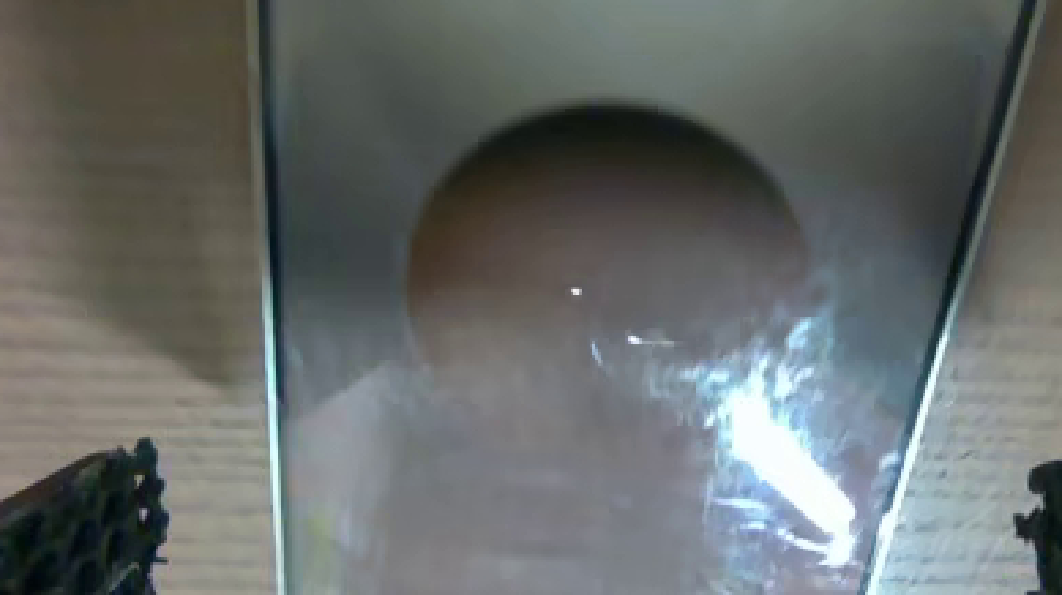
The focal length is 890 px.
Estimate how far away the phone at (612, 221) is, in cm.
10.7
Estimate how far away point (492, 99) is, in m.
0.101
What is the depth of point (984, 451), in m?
0.121
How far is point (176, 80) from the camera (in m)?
0.099
